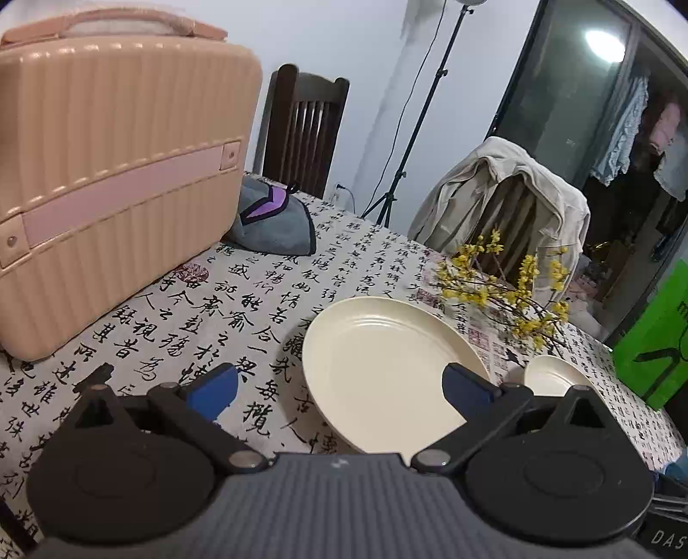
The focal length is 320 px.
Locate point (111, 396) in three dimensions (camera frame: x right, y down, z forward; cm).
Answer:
(-6.9, 3.3, 7.5)

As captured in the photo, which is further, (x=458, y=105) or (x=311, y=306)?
(x=458, y=105)

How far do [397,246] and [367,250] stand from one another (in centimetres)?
7.2

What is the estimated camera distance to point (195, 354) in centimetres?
25.5

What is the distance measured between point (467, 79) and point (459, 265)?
1343 mm

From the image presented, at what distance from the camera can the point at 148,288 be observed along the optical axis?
0.970ft

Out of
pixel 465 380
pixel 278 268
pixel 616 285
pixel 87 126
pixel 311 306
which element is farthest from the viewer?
pixel 616 285

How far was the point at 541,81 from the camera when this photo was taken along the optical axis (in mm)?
1319

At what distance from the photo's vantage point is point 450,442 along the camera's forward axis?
6.6cm

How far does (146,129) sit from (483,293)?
1.373ft

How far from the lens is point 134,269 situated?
9.92 inches

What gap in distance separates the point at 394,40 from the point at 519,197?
933 millimetres

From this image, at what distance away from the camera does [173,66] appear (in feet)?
0.569

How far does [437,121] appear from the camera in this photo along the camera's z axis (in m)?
1.440

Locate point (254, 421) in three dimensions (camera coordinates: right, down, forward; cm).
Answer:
(-6.7, 10.6, 23.0)

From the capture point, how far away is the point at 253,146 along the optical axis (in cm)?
66.6

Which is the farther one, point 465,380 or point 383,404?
point 383,404

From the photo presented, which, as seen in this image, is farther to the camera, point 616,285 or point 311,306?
point 616,285

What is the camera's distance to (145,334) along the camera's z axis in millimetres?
253

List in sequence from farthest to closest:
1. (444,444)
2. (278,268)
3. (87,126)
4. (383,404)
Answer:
(278,268), (383,404), (87,126), (444,444)

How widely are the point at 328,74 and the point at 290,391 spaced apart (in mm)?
910

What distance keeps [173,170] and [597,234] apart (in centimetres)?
413.5

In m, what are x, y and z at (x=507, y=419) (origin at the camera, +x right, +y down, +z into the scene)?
(0.045, 0.036, 0.073)
